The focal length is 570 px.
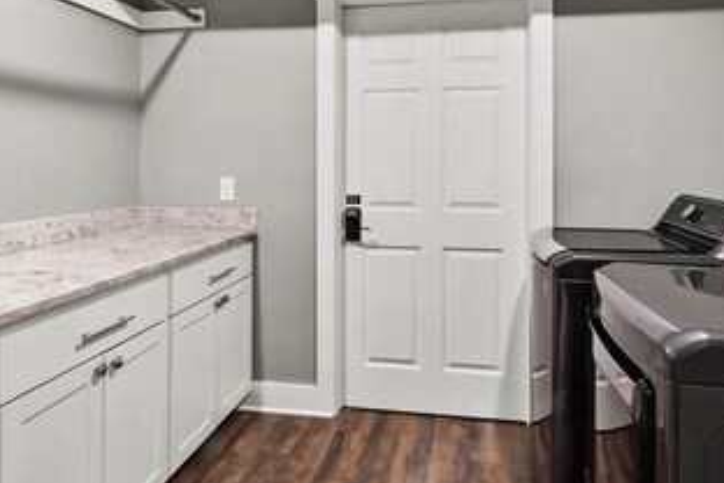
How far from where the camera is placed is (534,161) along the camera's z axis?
2548 millimetres

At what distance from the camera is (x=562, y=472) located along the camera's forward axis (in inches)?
76.3

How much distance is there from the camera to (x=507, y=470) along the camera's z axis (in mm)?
2442

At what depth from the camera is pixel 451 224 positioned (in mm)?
2795

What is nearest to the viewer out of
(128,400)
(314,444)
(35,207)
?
(128,400)

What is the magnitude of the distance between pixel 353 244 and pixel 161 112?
3.95ft

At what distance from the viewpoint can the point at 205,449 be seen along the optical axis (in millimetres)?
2630

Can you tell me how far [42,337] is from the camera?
1.47m

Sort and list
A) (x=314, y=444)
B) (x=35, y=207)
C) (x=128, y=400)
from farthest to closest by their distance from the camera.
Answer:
(x=314, y=444), (x=35, y=207), (x=128, y=400)

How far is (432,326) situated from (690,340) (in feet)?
6.45

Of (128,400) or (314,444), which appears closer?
(128,400)

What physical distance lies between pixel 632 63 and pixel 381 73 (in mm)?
1151

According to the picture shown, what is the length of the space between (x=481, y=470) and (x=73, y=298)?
1.71 metres

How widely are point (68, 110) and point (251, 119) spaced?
32.3 inches

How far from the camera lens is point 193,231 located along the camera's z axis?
2758 millimetres

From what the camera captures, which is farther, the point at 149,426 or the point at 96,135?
the point at 96,135

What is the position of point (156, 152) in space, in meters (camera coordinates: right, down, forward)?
(-1.06, -0.49, 2.93)

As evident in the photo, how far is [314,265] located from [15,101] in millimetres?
1457

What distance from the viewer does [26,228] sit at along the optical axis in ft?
7.16

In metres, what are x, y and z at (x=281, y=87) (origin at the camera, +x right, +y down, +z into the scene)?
(-0.40, -0.79, 2.76)

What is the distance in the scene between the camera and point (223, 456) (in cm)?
256

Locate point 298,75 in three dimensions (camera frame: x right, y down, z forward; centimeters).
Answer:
(-32, -84, 274)
